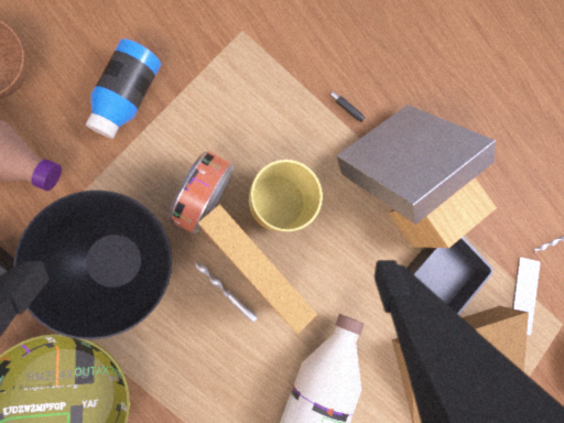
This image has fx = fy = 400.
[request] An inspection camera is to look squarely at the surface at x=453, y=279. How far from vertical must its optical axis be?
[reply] Roughly 0°
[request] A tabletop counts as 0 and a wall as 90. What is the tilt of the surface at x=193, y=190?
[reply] Roughly 8°
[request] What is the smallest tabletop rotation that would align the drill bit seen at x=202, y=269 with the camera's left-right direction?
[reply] Roughly 44°
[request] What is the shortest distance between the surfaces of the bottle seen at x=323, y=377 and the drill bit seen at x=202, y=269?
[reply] Roughly 70 mm
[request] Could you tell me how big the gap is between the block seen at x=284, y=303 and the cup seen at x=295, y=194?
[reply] Roughly 26 mm
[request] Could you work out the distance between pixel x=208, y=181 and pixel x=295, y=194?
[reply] Roughly 131 mm
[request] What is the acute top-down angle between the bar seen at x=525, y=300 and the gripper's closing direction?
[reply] Roughly 78°
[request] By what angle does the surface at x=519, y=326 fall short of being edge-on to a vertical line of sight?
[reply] Roughly 66°
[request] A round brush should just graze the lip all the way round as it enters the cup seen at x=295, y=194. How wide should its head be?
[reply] Roughly 71 mm
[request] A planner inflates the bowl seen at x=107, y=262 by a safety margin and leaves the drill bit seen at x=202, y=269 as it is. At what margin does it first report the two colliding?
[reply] Roughly 39 mm
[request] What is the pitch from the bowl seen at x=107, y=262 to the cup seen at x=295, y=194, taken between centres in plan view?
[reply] Roughly 196 mm
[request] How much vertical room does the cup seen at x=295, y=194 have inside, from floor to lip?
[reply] Roughly 66 mm
